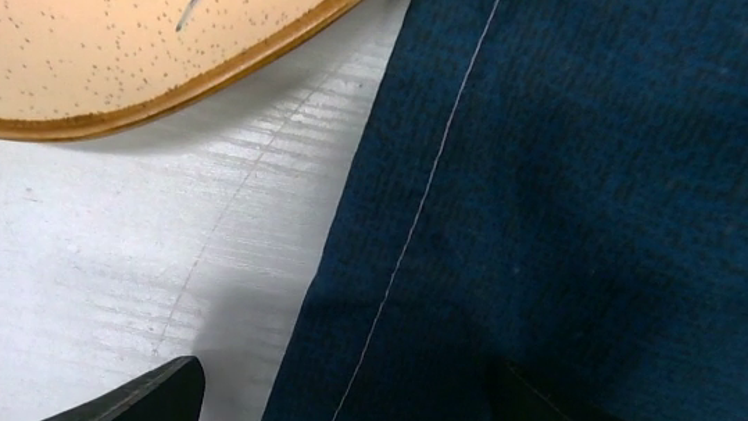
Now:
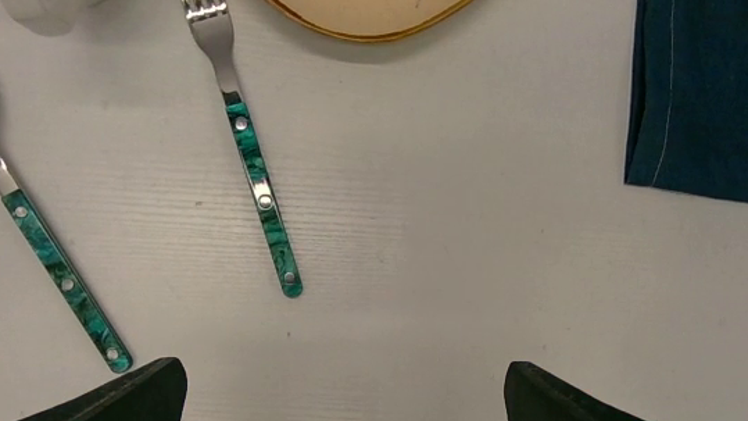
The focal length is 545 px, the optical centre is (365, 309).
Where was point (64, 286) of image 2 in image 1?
out of view
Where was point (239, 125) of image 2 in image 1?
out of view
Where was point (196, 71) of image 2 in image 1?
out of view
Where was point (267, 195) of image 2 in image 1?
out of view
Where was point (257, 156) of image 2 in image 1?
out of view
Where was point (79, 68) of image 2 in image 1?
out of view
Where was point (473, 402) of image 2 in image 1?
out of view
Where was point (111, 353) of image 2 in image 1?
out of view
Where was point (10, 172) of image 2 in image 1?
out of view
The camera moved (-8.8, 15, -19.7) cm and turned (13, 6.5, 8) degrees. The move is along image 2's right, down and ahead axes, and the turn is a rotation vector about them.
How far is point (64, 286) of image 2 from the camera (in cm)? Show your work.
In image 1: out of view, so can't triangulate
Depth by eye ~ 29.9 cm
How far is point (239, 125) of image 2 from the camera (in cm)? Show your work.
In image 1: out of view, so can't triangulate
Depth by eye ~ 30.9 cm
